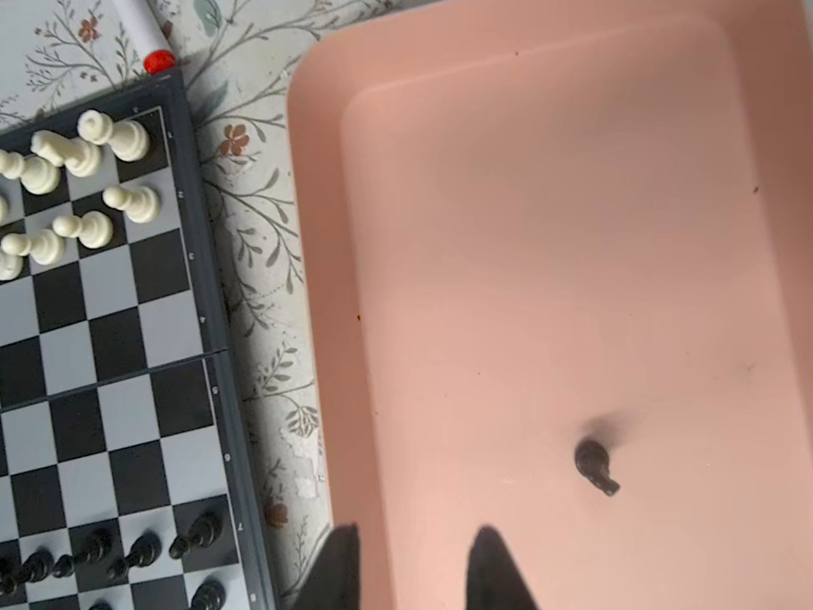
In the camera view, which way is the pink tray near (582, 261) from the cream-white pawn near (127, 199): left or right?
Right

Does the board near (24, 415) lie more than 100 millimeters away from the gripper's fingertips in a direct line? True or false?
True

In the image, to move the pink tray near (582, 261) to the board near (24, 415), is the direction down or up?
Down

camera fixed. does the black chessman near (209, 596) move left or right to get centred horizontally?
Right

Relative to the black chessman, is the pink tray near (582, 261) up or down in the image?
Up

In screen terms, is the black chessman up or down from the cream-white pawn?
Down

